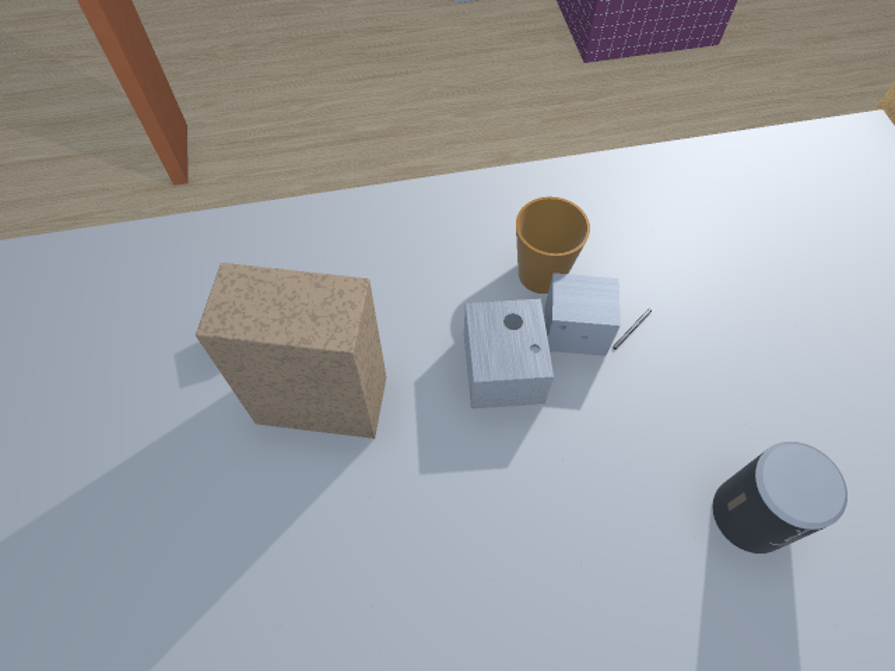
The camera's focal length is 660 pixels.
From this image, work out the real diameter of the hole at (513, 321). 20 millimetres
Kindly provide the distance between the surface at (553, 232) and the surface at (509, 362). 188 millimetres
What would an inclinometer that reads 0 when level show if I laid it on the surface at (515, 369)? 0°
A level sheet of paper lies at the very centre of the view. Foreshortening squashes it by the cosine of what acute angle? 29°
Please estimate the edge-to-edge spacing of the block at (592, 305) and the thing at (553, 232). 8 millimetres
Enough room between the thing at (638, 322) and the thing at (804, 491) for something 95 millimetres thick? yes
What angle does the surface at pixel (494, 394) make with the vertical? 0°
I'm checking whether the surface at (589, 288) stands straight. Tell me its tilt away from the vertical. 90°
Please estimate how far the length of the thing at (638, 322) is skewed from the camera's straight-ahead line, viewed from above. 43°
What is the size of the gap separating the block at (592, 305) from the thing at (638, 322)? 7 millimetres
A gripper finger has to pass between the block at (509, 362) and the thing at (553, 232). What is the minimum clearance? 40 millimetres
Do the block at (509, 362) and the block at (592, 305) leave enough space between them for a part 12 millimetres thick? no
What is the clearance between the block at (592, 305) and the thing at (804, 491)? 173 millimetres
